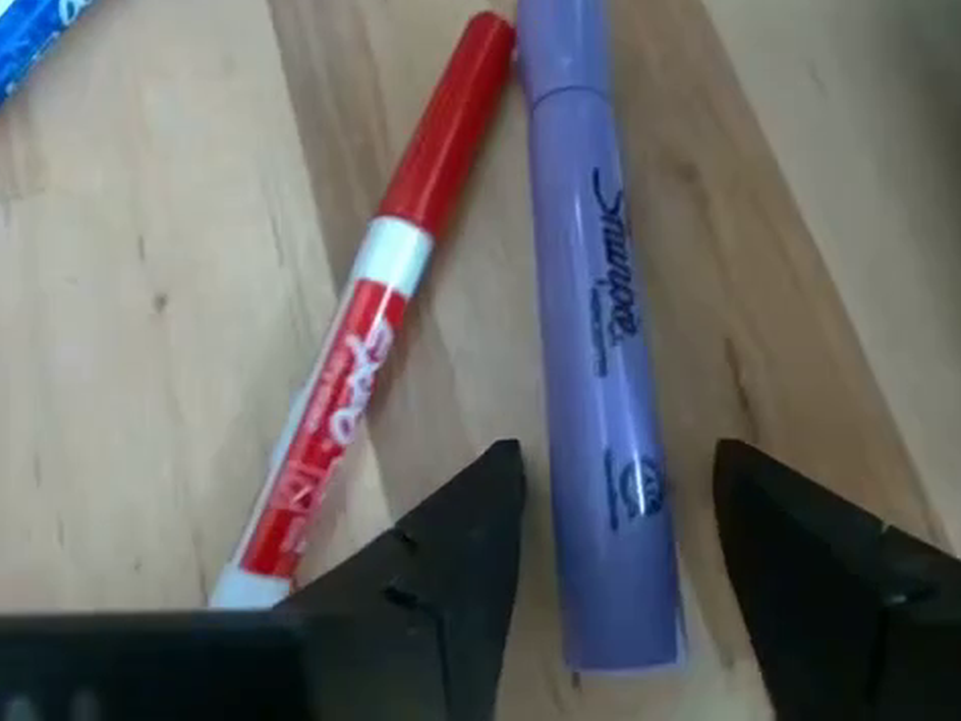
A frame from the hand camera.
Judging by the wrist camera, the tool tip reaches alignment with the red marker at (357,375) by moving up.
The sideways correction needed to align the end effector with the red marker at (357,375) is four centimetres left.
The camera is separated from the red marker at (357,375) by ten centimetres.
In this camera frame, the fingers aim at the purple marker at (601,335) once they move up.
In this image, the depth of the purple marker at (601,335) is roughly nine centimetres.
